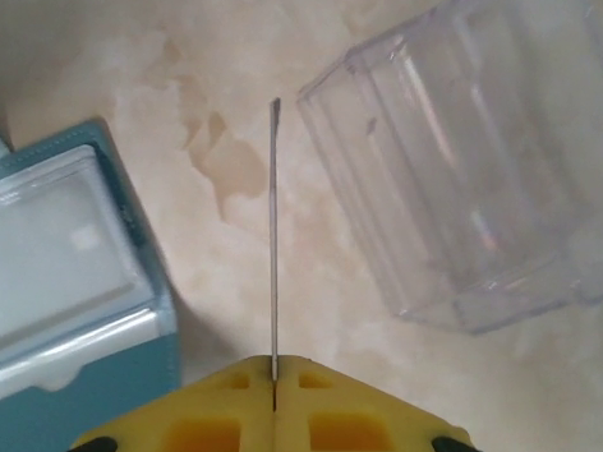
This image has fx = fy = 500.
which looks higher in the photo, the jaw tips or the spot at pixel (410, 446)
The jaw tips

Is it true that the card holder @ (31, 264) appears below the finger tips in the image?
Nope

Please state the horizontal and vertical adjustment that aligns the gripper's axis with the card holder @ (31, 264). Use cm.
10.1 cm left and 4.4 cm down

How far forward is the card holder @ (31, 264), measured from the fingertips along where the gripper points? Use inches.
4.1 in

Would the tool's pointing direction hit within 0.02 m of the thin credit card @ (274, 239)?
Nope

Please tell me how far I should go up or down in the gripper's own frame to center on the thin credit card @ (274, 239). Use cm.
3.7 cm down

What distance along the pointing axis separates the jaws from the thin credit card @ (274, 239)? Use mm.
114 mm

